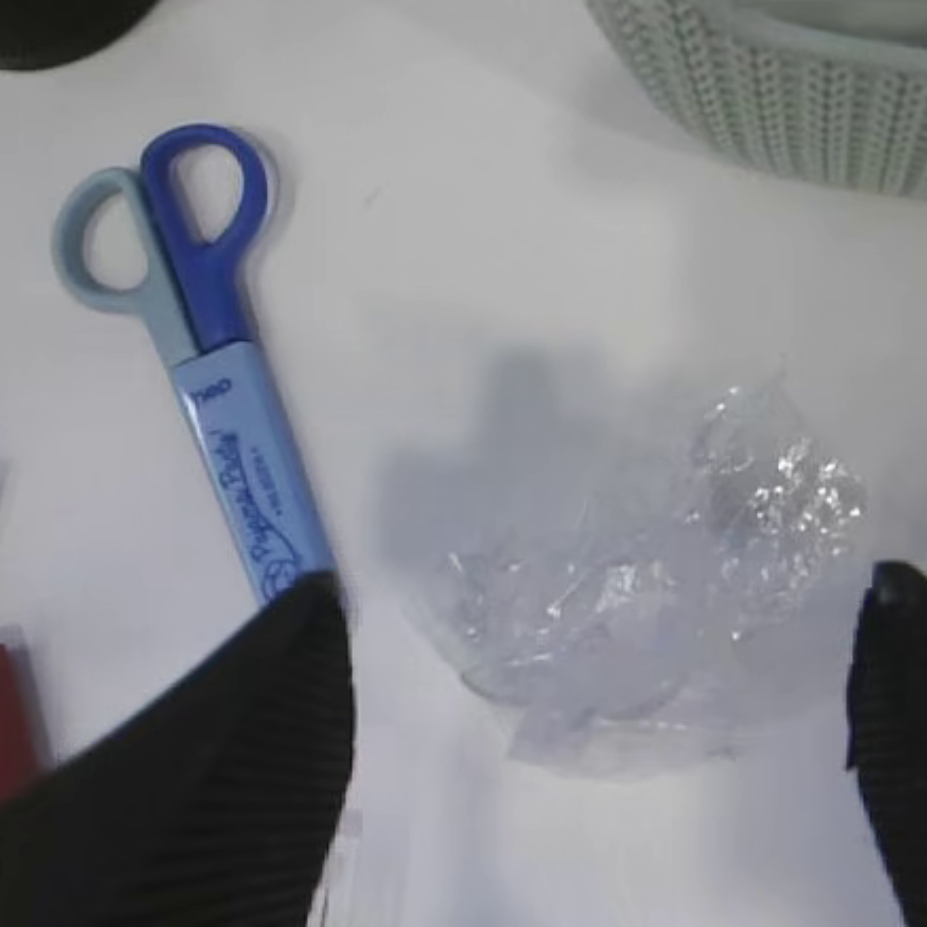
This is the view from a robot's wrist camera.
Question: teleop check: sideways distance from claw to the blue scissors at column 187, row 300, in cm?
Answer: 9 centimeters to the left

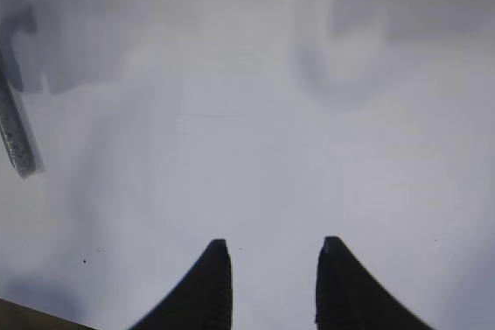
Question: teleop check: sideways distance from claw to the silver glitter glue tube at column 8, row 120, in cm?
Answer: 20 centimeters to the left

